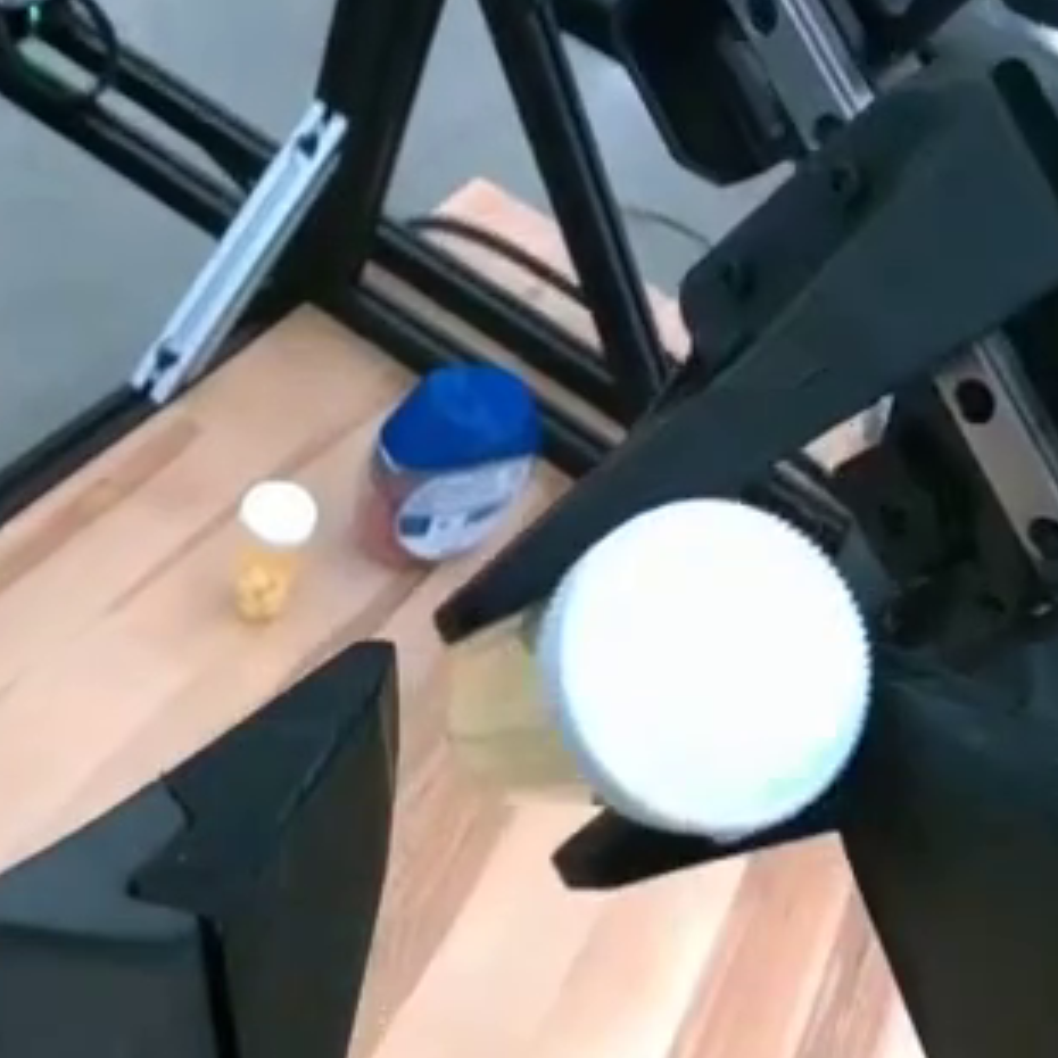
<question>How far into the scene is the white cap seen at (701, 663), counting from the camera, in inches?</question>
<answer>3.5 inches</answer>
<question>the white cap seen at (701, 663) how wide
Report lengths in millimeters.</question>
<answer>27 millimeters</answer>
